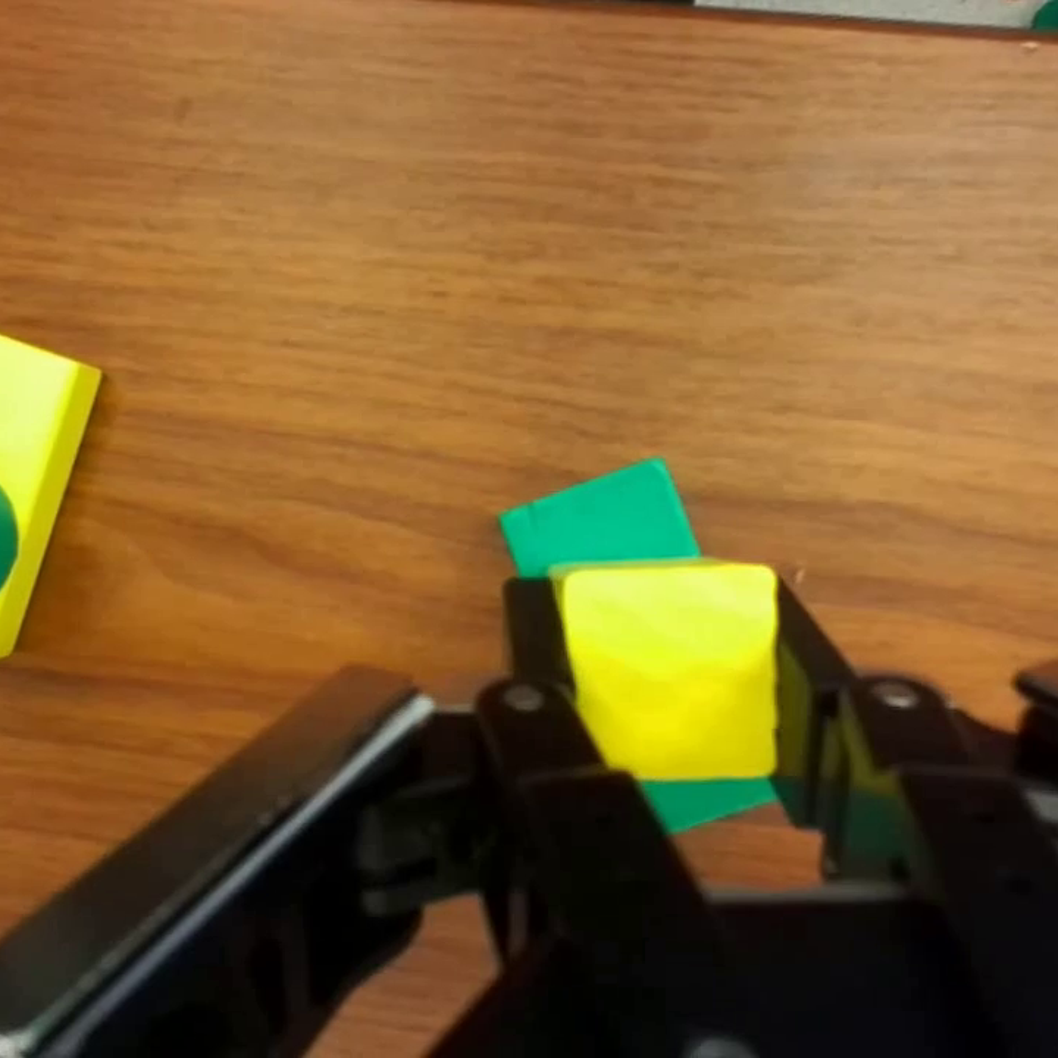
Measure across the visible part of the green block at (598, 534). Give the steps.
Real size ≈ 2.9 cm
Edges: (515, 565), (682, 504)
Size in pixels = sqrt((682 - 515)^2 + (565 - 504)^2) = 178 px
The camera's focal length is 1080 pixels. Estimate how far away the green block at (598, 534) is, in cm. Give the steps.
Depth = focal length * real size / size in pixels = 1080 * 2.9 / 178 = 17.6 cm
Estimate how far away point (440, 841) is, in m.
0.122
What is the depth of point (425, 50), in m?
0.210
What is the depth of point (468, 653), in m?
0.211
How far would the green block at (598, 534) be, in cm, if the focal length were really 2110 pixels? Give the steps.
Depth = focal length * real size / size in pixels = 2110 * 2.9 / 178 = 34.4 cm
